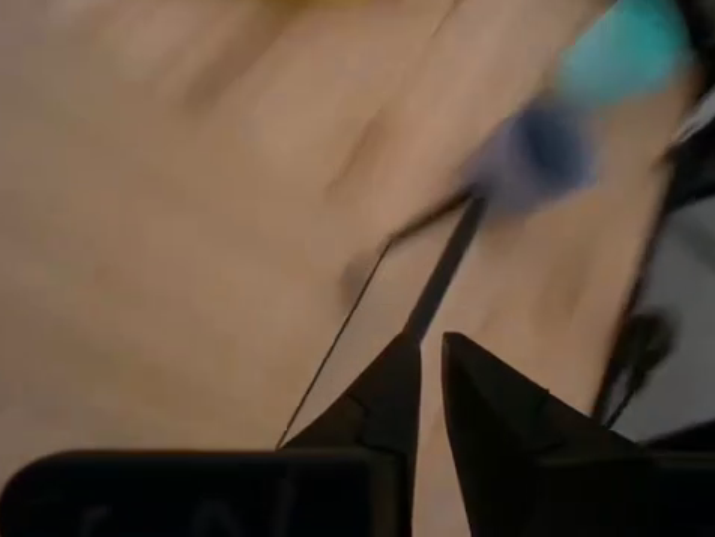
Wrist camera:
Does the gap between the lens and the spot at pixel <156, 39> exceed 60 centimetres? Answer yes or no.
no
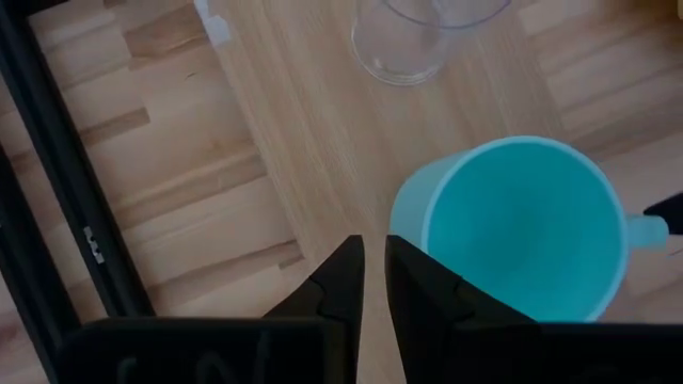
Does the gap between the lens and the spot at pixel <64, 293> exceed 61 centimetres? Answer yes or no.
no
